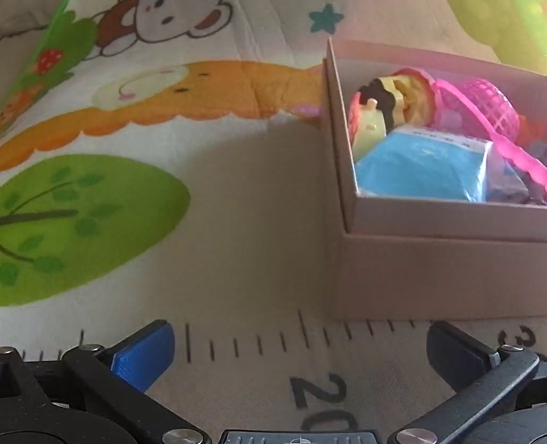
<question>How far is pixel (x=375, y=311) from pixel (x=202, y=379) in millimeters?</question>
<answer>About 78 mm.</answer>
<question>Range to pixel (x=116, y=42) in millimeters?</question>
<answer>About 541 mm.</answer>
<question>How far from the camera would you say pixel (x=202, y=379) is in millimeters?</question>
<answer>About 148 mm.</answer>
<question>How far back from the lens is pixel (x=235, y=10) in millimeters?</question>
<answer>About 484 mm.</answer>
